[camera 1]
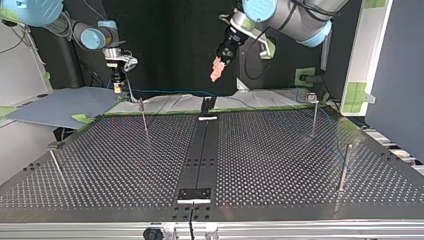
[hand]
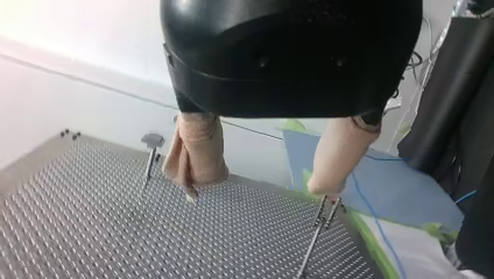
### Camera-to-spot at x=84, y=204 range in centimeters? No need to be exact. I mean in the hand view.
The camera is 66 centimetres from the spot at x=84, y=204.

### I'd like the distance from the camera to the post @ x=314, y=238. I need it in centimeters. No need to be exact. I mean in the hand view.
I'd estimate 65 centimetres.

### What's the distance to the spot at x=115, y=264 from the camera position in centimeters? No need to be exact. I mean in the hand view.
The spot at x=115, y=264 sits about 55 centimetres away.

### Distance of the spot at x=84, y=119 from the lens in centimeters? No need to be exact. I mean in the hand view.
Maybe 134 centimetres.

